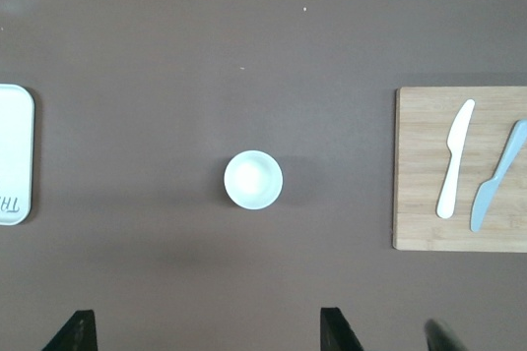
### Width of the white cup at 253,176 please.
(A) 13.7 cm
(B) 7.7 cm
B

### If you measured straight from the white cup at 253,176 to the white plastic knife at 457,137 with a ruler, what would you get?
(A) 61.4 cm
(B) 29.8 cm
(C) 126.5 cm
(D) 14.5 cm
B

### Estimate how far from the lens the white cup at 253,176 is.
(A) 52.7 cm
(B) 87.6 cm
A

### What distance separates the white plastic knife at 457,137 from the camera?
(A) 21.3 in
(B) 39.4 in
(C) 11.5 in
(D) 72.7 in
A

